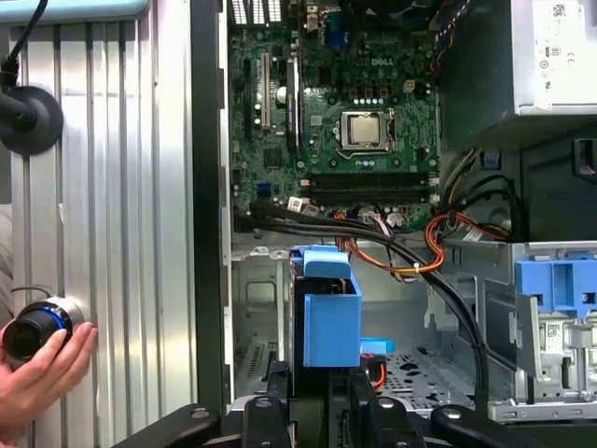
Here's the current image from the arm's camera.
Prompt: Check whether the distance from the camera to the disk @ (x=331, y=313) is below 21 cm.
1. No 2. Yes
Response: 2.

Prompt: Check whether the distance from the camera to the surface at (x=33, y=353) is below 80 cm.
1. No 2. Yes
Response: 2.

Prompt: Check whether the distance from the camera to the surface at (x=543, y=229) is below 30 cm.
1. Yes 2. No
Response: 2.

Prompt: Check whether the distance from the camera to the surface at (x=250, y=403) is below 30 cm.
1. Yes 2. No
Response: 1.

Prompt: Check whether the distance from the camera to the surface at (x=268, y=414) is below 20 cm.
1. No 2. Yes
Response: 2.

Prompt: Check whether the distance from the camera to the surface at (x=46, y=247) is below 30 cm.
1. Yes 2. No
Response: 2.

